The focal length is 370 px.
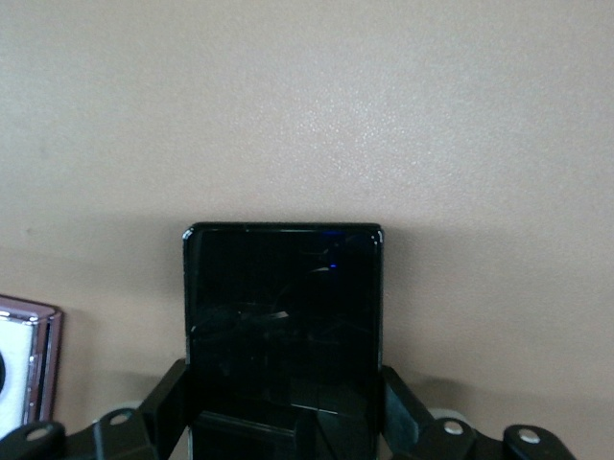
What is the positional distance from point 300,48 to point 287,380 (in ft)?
0.389

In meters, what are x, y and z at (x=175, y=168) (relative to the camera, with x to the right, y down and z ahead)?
(-0.051, -0.025, 0.139)

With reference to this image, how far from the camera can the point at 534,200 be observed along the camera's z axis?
0.131 meters

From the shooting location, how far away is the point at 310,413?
13.2 centimetres

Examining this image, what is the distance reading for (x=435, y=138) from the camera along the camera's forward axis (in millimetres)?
131

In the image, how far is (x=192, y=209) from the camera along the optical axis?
0.461 ft

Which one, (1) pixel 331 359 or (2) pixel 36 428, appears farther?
(1) pixel 331 359

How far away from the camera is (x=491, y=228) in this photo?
133 mm

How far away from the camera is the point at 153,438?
0.111 meters

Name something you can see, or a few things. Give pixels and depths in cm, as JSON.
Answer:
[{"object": "slab", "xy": [283, 306], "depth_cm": 13.0}]

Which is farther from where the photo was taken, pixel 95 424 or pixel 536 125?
pixel 536 125

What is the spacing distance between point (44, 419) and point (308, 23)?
0.183m

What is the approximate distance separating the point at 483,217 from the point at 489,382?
0.206 ft

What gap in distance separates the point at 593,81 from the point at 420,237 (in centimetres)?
7.8

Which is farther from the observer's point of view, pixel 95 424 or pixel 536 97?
pixel 536 97

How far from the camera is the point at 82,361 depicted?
150 mm

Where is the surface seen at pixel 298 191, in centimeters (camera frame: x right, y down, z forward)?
(-0.4, -1.6, 13.7)

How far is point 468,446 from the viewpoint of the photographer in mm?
102
